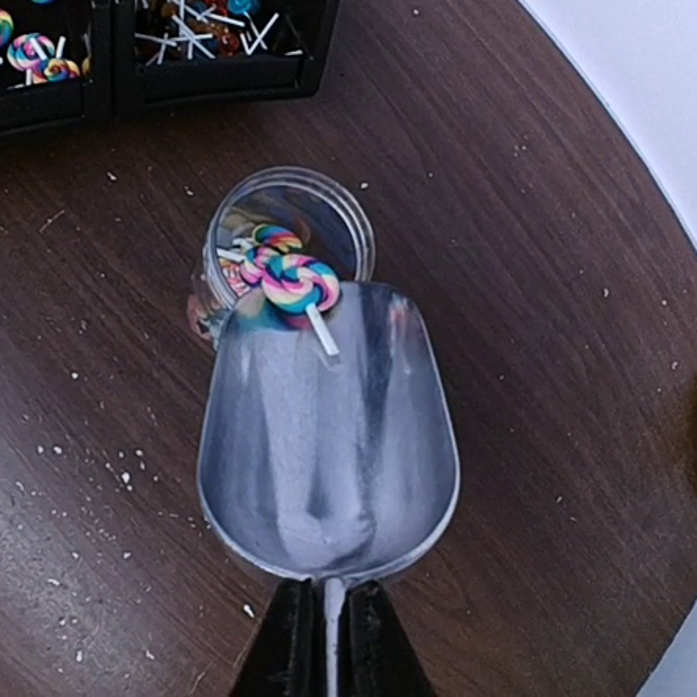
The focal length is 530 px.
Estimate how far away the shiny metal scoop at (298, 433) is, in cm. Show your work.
Real size ≈ 5.9 cm
Endpoints: (203, 433), (452, 433)
Apparent size = 452 − 203 = 249 px
Depth = focal length × real size / apparent size = 530 × 5.9 / 249 = 12.6 cm
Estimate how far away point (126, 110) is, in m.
0.243
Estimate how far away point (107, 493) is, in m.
0.261
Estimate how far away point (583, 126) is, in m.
0.429
